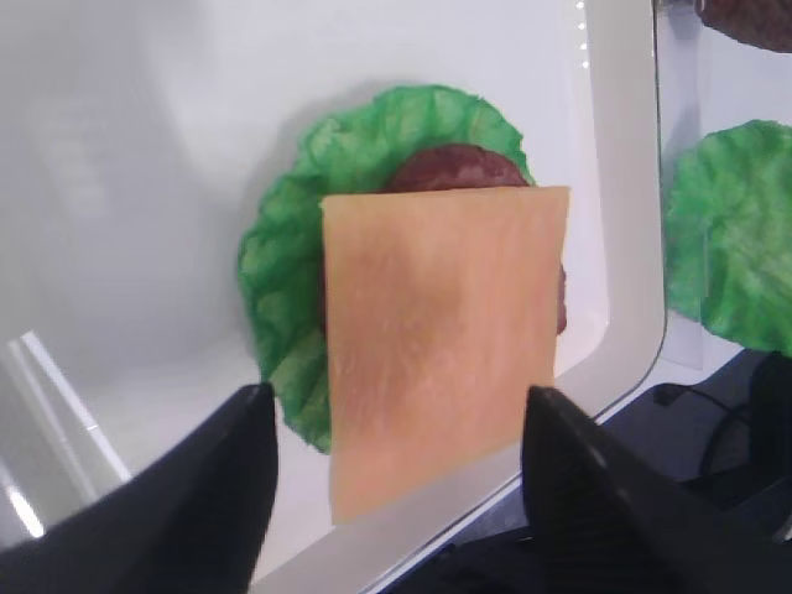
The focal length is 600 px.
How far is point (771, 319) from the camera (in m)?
0.301
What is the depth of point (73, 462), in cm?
17.1
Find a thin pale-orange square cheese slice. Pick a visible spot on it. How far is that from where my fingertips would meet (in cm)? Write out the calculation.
Where the fingertips would meet: at (402, 409), depth ≈ 12.1 cm
Thin pale-orange square cheese slice: at (439, 329), depth ≈ 16.3 cm
Forward = object depth - fingertip depth = 16.3 - 12.1 = 4.2 cm
Right of the fingertips ≈ 1.0 cm
Down from the fingertips ≈ -1.2 cm
Total distance = √(forward² + right² + down²) = √(4.2² + 1.0² + (-1.2)²) = 4.5 cm
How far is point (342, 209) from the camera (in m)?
0.139
